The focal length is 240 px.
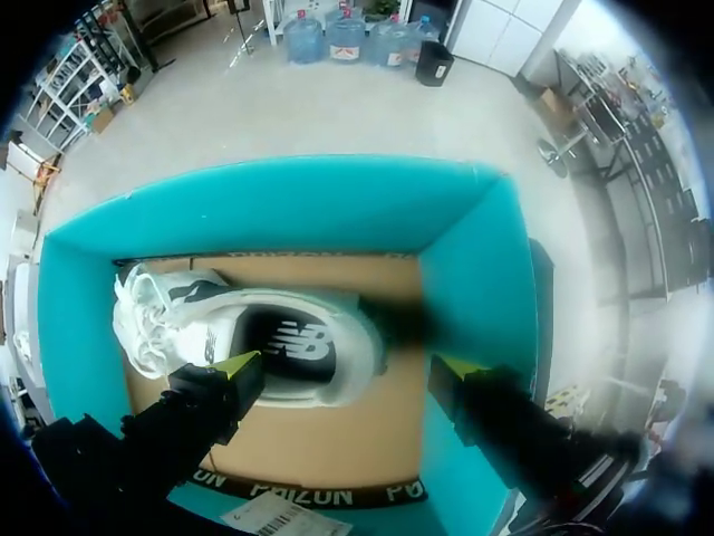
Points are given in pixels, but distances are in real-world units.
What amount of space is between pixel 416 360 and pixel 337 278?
11.3 cm

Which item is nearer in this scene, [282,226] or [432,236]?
[282,226]

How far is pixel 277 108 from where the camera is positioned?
0.270 meters

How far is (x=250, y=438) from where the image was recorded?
0.194 meters

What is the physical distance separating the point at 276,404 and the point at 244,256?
154 mm

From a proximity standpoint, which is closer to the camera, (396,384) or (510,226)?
(510,226)

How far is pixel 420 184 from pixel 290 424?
24.1 cm

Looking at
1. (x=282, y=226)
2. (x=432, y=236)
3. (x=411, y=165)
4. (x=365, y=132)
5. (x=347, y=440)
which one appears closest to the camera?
(x=411, y=165)

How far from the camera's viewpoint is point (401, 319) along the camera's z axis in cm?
22.1

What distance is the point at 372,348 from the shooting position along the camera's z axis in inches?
4.53

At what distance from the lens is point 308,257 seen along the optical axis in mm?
228

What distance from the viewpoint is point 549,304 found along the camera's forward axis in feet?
0.774

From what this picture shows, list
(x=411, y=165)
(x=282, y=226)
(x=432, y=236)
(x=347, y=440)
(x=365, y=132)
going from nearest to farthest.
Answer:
(x=411, y=165)
(x=282, y=226)
(x=432, y=236)
(x=347, y=440)
(x=365, y=132)

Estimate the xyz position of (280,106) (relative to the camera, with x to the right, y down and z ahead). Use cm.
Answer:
(-10.0, -23.9, 27.1)

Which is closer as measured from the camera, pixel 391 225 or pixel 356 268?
pixel 391 225

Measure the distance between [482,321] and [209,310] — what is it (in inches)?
6.59

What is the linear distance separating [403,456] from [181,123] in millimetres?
575

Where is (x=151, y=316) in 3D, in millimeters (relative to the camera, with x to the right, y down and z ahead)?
(-155, 35, 133)

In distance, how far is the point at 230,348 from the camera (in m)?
0.119

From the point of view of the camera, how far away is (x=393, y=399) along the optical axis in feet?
0.682

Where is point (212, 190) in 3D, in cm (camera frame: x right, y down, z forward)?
(-6.9, -4.0, 9.9)

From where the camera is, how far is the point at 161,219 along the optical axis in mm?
120

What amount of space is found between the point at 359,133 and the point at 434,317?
23.5cm
